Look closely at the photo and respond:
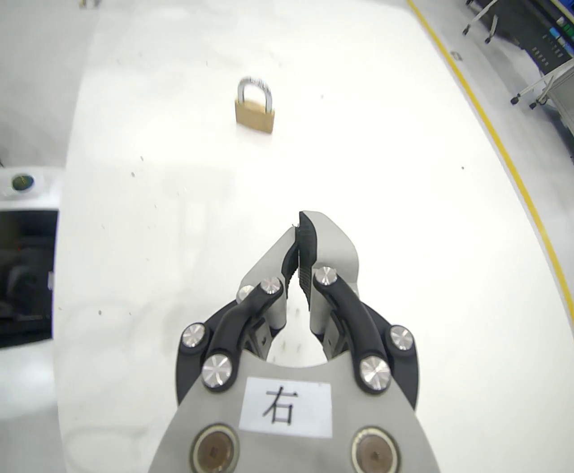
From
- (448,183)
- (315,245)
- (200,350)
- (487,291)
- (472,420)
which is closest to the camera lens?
(200,350)

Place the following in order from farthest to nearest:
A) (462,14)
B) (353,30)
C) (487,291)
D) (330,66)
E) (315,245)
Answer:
(462,14) > (353,30) > (330,66) > (487,291) > (315,245)

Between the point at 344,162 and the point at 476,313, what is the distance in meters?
0.225

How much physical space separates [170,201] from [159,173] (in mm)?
36

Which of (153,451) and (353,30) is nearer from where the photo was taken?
(153,451)

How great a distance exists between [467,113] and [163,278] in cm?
48.8

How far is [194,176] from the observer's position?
226mm

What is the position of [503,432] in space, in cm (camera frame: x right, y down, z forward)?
(22.2, 21.3, 19.3)

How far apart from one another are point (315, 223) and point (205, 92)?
26.0cm

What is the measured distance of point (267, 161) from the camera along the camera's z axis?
245mm

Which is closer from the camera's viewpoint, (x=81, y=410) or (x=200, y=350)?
(x=200, y=350)

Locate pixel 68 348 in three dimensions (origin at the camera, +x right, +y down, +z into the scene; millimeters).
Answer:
(-186, 101, 163)

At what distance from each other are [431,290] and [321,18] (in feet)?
1.502

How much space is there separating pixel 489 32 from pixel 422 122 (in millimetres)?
3344

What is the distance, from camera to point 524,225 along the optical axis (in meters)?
0.282

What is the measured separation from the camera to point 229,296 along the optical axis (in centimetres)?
19.3

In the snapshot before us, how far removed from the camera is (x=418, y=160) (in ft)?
0.929

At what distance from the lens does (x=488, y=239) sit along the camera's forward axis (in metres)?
0.262

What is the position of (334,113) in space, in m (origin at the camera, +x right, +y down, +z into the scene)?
(0.061, -0.154, 0.285)

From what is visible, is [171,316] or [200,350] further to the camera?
[171,316]

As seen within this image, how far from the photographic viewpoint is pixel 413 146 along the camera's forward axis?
29.0 centimetres

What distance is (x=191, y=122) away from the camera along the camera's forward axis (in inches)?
9.75

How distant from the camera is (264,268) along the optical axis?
99 mm
